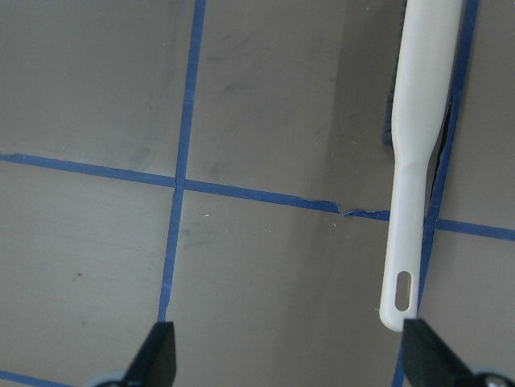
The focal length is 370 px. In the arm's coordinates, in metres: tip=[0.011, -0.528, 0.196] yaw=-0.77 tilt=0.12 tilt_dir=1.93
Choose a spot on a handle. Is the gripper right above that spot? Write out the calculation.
Handle: at (408, 195)
Where the gripper would land: (295, 246)
Error right in the picture ≈ 0.086 m
Error up in the picture ≈ 0.050 m
Picture right, in the arm's axes = (cos(yaw), sin(yaw)) = (cos(-0.77), sin(-0.77)) = (0.718, -0.696)
Picture up, in the arm's axes = (-sin(yaw), cos(yaw)) = (0.696, 0.718)
Move = error right × picture right + error up × picture up = 0.086 × (0.718, -0.696) + 0.050 × (0.696, 0.718) = (0.097, -0.024) m
Goal = tip + move = (0.011, -0.528) + (0.097, -0.024) = (0.108, -0.552) m
Length of the move = √(0.097² + (-0.024)²) = 0.100 m
Lined up (within 0.02 m)? 0.100 ≥ 0.02, so no
